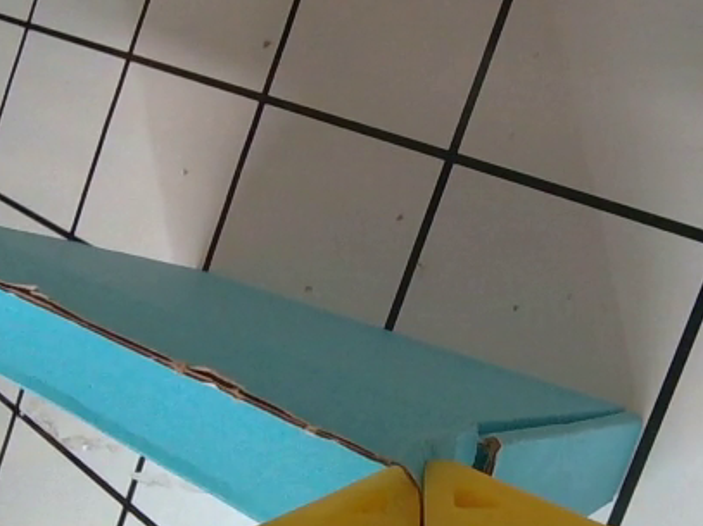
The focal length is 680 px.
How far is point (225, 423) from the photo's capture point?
119 millimetres

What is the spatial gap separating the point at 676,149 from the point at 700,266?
0.126 ft

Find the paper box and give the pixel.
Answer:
(199,349)

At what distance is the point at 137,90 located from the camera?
14.01 inches

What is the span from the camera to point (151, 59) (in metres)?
0.353

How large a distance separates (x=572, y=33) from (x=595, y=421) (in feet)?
0.442

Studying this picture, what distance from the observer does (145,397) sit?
132 millimetres

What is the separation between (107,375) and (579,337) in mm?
148

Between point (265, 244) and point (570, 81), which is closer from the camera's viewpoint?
point (570, 81)

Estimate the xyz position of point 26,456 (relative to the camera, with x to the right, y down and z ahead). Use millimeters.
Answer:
(-172, 103, 377)

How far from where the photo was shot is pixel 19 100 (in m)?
0.413

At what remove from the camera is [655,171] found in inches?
8.35

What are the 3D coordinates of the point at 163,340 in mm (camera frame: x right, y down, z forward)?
(-38, 16, 141)

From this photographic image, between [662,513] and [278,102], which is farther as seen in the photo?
[278,102]

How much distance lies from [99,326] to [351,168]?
15.4cm

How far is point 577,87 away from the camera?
22.9cm

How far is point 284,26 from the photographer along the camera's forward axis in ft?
1.001

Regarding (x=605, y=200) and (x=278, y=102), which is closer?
(x=605, y=200)
